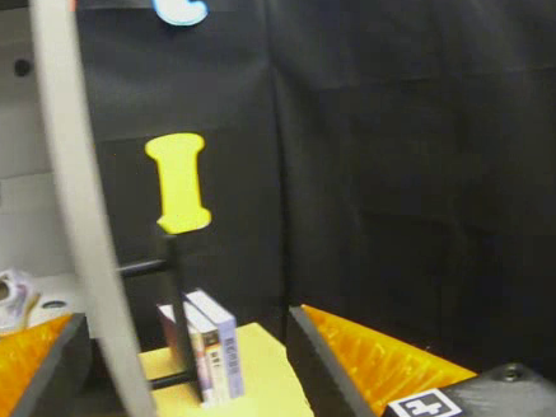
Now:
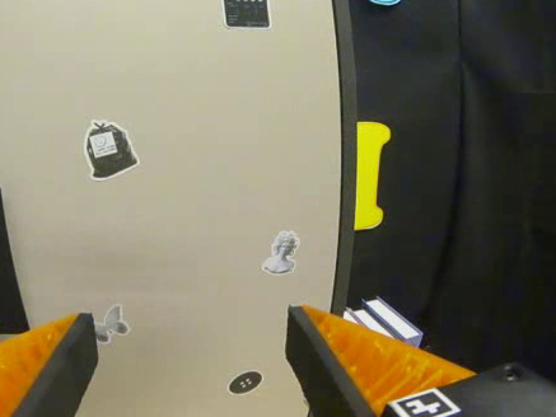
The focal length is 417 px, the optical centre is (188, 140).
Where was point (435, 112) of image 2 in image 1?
[249, 116]
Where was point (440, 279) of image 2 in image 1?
[287, 266]
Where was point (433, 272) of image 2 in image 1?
[280, 261]
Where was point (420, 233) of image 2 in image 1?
[258, 227]
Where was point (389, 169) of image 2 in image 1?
[209, 174]
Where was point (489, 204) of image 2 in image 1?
[314, 193]
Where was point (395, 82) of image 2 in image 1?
[200, 94]
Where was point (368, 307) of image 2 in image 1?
[188, 299]
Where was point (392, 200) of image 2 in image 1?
[219, 201]
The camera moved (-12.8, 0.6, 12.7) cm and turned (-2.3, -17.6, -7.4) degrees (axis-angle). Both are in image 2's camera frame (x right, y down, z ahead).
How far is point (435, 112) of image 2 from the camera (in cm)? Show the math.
Match in image 1: (249, 116)
Lens distortion: too large to triangulate
Estimated depth ≈ 103.6 cm
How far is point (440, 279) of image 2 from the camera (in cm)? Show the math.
Match in image 1: (287, 266)
Lens distortion: too large to triangulate
Estimated depth ≈ 106.5 cm
